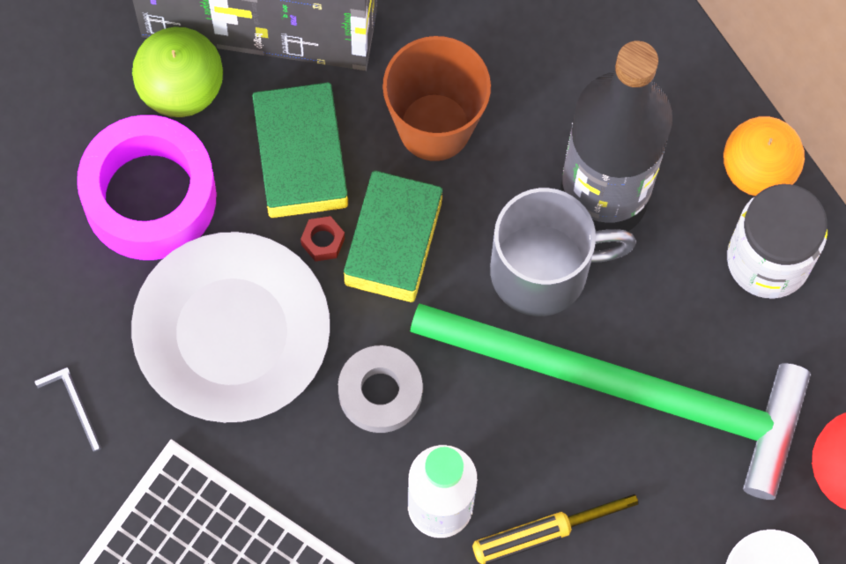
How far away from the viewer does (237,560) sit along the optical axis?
78.47 inches

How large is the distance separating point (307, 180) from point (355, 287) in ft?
0.323

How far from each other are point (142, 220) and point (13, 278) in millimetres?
118

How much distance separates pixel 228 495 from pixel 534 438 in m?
0.256

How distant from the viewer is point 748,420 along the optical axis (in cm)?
202.1

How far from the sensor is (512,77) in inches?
84.07

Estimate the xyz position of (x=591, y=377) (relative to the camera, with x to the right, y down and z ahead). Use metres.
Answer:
(0.139, 0.079, 2.032)

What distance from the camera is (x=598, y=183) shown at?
197.3 cm

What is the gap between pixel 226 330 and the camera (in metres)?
2.061

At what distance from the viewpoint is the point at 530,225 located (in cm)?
208.7

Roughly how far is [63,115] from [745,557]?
68.7 cm

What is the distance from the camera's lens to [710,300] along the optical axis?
2078 millimetres

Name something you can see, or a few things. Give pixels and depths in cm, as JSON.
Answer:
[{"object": "bottle", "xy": [619, 140], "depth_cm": 189.8}]

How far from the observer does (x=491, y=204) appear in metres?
2.101

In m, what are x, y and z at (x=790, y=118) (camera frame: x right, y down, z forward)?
(0.406, -0.181, 2.739)
